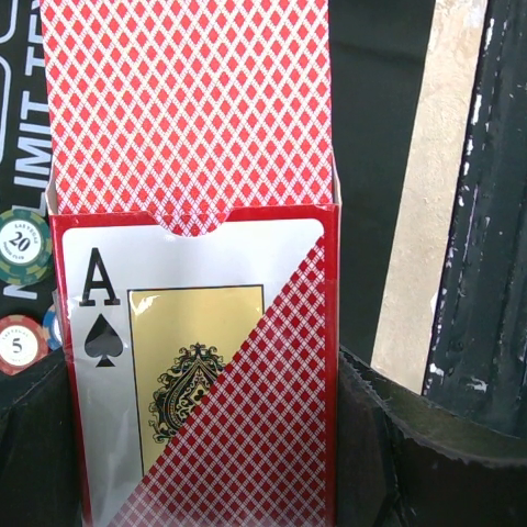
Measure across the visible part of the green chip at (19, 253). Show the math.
Real size ≈ 4.6 cm
Endpoints: (19, 209), (19, 284)
Apparent size = 284 - 209 = 75 px
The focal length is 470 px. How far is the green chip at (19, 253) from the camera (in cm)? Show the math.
Depth = focal length × real size / apparent size = 470 × 4.6 / 75 = 28.8 cm
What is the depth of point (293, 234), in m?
0.104
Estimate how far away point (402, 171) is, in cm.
29.9
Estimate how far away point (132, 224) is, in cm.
10.4
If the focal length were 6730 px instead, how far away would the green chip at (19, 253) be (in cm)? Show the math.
Depth = focal length × real size / apparent size = 6730 × 4.6 / 75 = 412.8 cm
